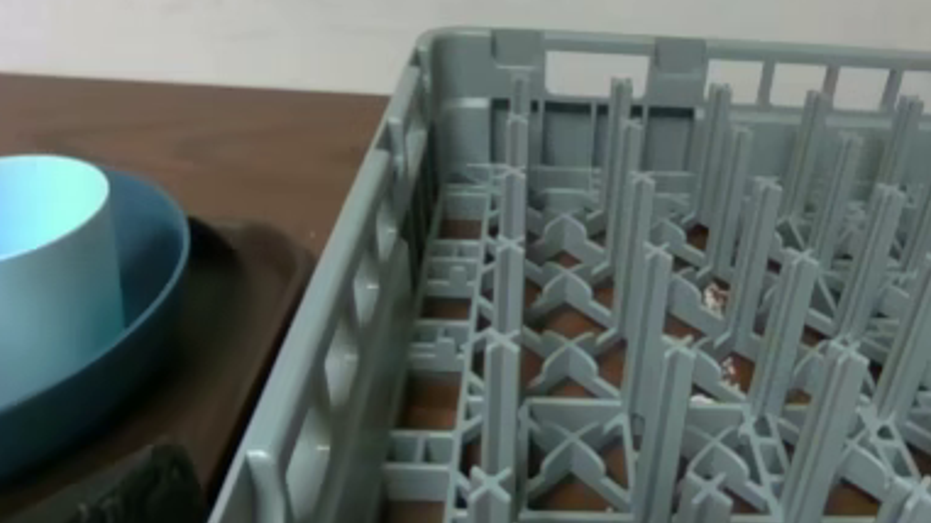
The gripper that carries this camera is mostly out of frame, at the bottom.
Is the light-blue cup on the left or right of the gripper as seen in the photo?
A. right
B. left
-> B
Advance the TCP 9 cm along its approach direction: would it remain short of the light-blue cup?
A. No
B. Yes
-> B
